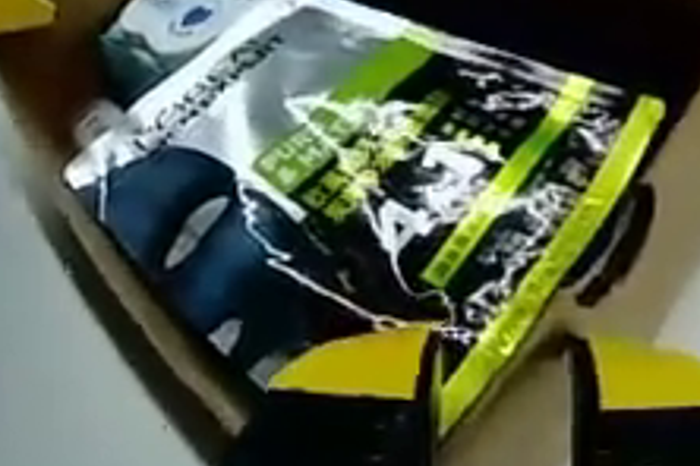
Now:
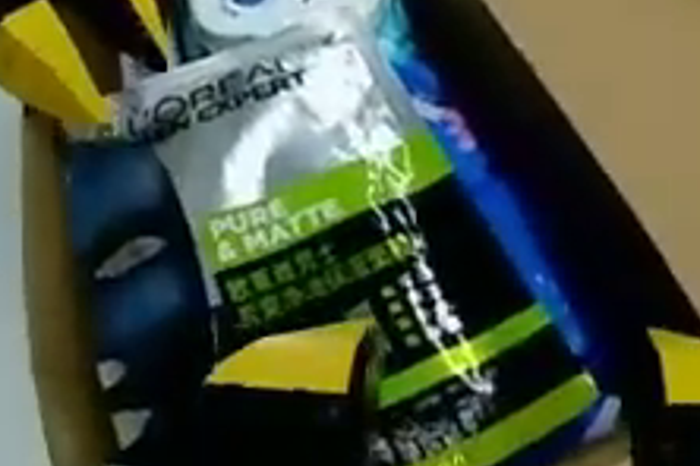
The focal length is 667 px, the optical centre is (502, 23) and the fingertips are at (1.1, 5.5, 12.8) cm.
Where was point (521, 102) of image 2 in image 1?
out of view
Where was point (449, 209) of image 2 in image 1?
[457, 66]
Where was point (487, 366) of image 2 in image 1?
[534, 176]
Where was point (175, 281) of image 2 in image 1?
[249, 223]
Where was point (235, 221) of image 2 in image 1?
[282, 150]
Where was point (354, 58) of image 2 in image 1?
[316, 9]
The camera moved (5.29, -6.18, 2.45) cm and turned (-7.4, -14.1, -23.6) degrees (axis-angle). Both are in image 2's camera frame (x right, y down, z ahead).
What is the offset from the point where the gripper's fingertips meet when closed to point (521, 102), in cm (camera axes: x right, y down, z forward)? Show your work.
Same point in image 1: out of view, so can't triangulate
Estimated depth ≈ 19.2 cm
Right of the camera = (x - centre x) · depth / focal length = (521 - 502) · 19.2 / 667 = 0.5 cm
Down from the camera = (y - centre y) · depth / focal length = (102 - 23) · 19.2 / 667 = 2.3 cm
Offset = (right, down, depth) - fingertips = (0.5, 2.3, 19.2) - (1.1, 5.5, 12.8) = (-0.6, -3.2, 6.4) cm
Would the fingertips close on that exact spot? no
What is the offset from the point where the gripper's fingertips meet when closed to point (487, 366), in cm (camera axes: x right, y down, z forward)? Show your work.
Same point in image 1: (534, 176)
Lens distortion: too large to triangulate
Estimated depth ≈ 14.4 cm
Right of the camera ≈ -0.4 cm
Down from the camera ≈ 8.2 cm
Offset = (right, down, depth) - fingertips = (-0.4, 8.2, 14.4) - (1.1, 5.5, 12.8) = (-1.5, 2.7, 1.6) cm
Would the fingertips close on that exact spot? no
